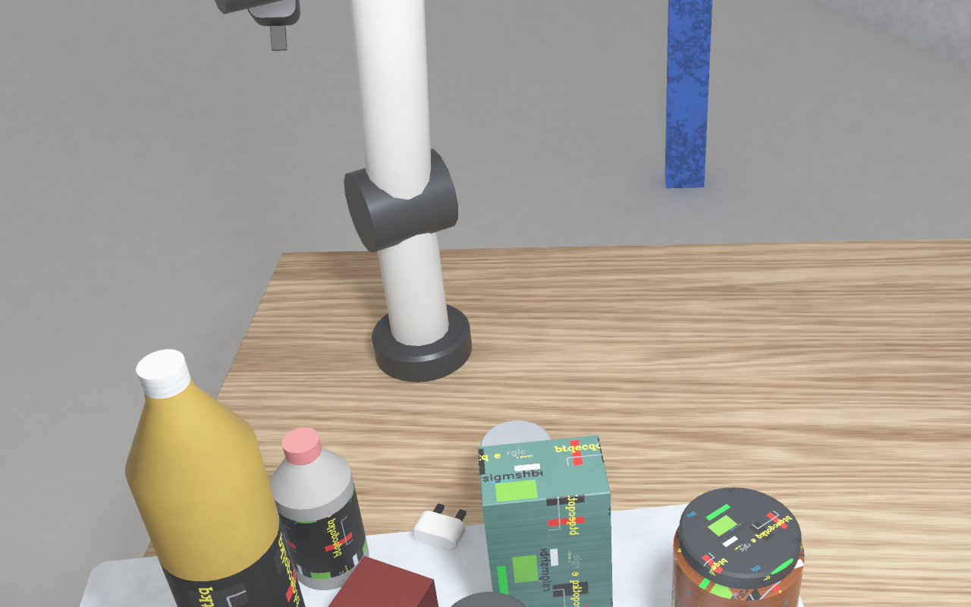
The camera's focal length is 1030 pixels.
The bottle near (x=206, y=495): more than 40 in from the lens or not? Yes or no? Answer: no
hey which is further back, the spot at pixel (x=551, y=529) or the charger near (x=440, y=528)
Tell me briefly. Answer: Farther: the charger near (x=440, y=528)
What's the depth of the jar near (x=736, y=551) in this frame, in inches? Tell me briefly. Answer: 27.2 in.
